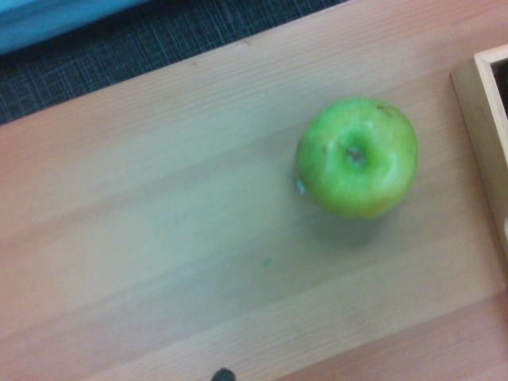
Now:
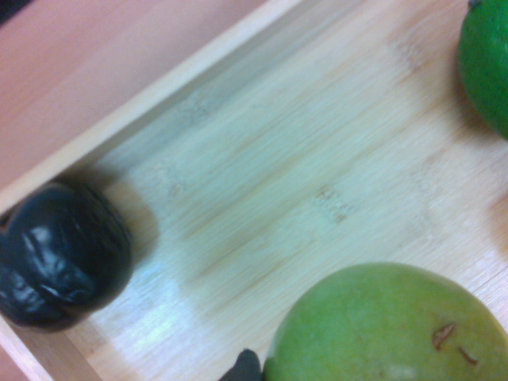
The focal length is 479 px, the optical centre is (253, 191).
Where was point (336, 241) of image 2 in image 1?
out of view
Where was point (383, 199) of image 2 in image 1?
out of view
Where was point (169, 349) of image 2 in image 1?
out of view
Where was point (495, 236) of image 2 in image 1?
out of view
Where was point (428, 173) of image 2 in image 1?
out of view
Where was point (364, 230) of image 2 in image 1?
out of view
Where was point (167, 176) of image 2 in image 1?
out of view
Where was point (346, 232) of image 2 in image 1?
out of view
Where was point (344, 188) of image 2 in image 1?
out of view
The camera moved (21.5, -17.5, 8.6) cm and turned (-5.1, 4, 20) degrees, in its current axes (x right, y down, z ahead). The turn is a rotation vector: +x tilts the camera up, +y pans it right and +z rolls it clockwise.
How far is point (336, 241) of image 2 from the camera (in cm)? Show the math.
Match in image 1: out of view, so can't triangulate
Depth ≈ 24.6 cm
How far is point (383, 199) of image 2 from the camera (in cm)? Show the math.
Match in image 1: out of view, so can't triangulate
Depth ≈ 24.5 cm
